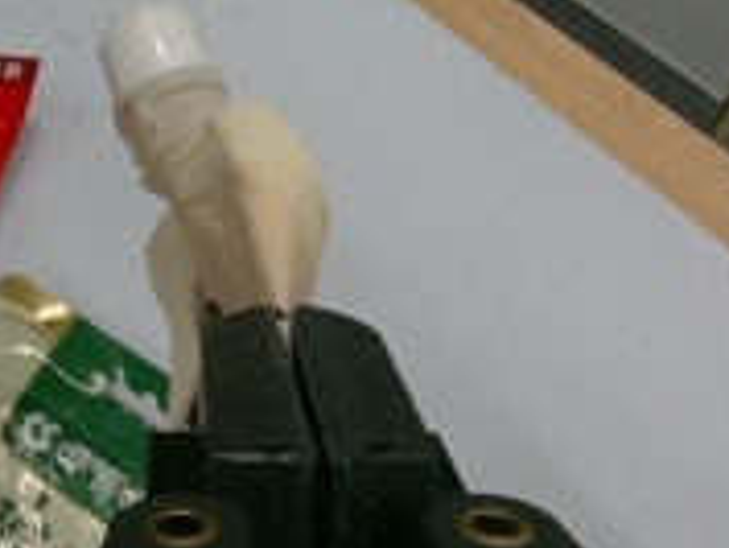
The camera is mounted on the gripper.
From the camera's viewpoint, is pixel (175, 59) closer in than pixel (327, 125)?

yes

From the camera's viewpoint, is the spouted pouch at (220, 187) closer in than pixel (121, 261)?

yes

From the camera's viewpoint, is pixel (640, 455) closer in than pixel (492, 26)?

yes

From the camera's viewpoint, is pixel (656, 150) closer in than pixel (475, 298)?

no

